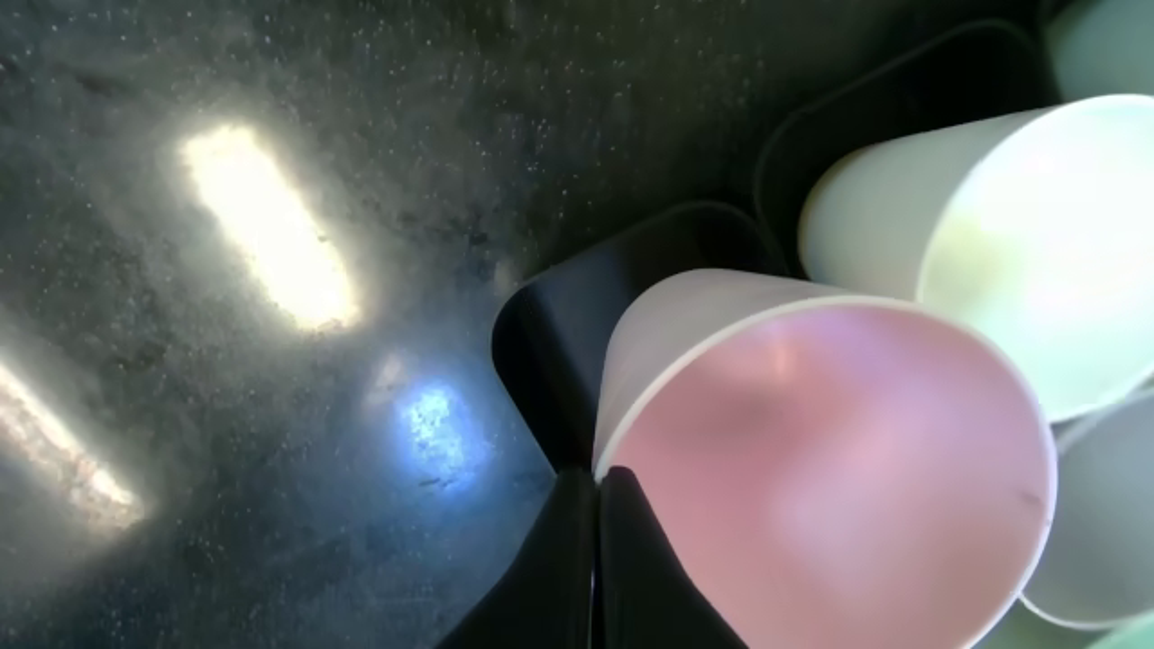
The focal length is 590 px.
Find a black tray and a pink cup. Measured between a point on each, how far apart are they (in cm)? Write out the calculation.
Black tray: at (559, 316), depth ≈ 21.3 cm
Pink cup: at (815, 516), depth ≈ 13.6 cm
Gap in the image plane ≈ 7.7 cm
Depth gap = 21.3 - 13.6 = 7.7 cm
Total distance = √(gap in the image plane² + depth gap²) = √(7.7² + 7.7²) = 10.9 cm
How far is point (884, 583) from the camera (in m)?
0.12
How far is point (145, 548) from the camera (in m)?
0.21
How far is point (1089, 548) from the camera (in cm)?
18.0
